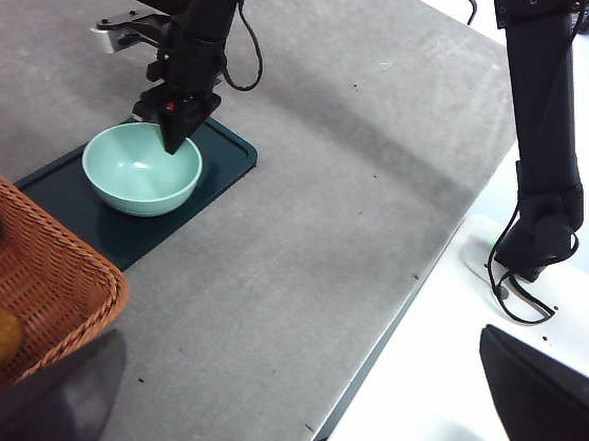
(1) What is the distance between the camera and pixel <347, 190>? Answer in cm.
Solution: About 63.7 cm.
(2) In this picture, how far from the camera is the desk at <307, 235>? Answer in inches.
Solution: About 22.7 in.
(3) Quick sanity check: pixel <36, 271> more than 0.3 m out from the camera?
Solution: Yes.
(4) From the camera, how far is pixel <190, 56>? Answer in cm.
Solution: About 47.5 cm.
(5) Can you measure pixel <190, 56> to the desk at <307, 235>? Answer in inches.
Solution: About 9.4 in.
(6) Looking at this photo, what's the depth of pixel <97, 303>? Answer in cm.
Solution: About 44.0 cm.
